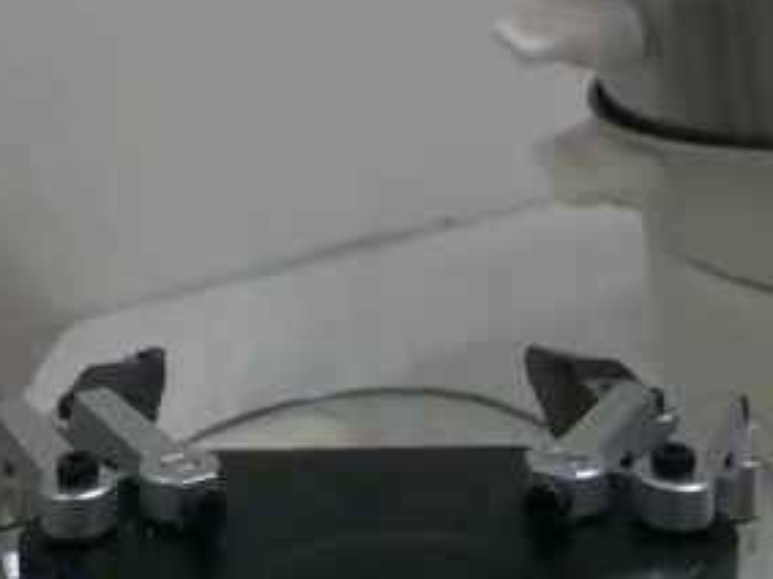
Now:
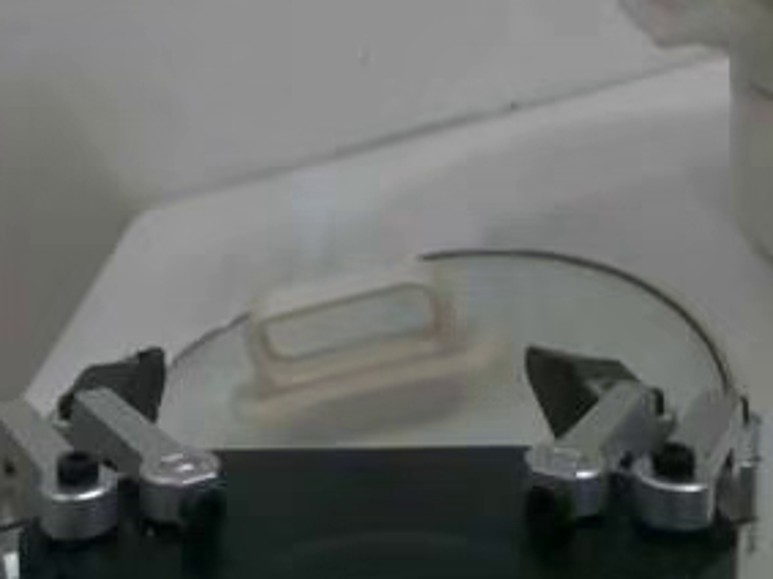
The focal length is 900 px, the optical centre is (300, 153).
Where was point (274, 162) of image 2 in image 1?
[204, 276]
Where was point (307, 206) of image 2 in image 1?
[234, 327]
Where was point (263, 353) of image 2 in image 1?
hidden
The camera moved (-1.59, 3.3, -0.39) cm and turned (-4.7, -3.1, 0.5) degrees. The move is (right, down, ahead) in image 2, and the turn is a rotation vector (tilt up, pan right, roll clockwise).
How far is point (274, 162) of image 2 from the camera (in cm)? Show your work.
Same point in image 1: (204, 276)
Lens distortion: small
Without the rotation = (204, 276) rotated by (4.7, 3.1, -0.5) degrees = (254, 202)
Disparity in y = 202 - 162 = 40 px
Pixels from centre = 202 - 153 = 49 px
Depth = (focal length · move down - pixels from centre · move ahead) / disparity = (900 · 3.3 - 49 · (-0.39)) / 40 = (2970 - (-19.11)) / 40 = 2989.11 / 40 = 74.7 cm
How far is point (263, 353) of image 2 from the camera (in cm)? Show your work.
Same point in image 1: hidden, so can't triangulate
Estimated depth ≈ 38.1 cm
